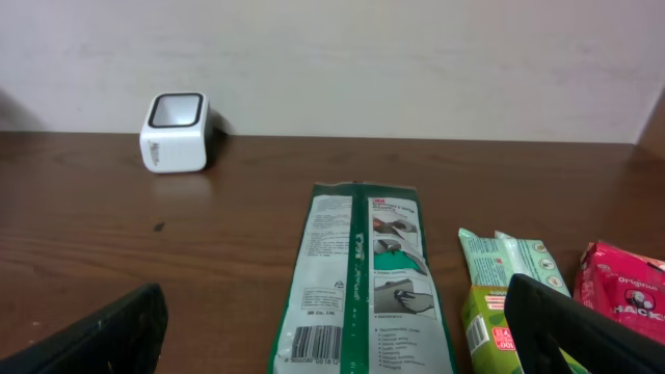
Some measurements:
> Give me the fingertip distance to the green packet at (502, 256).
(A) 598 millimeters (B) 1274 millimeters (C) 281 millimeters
C
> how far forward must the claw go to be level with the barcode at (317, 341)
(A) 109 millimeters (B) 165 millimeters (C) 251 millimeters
A
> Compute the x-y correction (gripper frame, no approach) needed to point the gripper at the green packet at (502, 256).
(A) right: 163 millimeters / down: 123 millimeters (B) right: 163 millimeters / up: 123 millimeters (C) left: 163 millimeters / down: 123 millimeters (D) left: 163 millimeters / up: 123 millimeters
A
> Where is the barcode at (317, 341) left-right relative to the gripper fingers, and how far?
Left: 10 millimeters
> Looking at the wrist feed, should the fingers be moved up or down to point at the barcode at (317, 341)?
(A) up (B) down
B
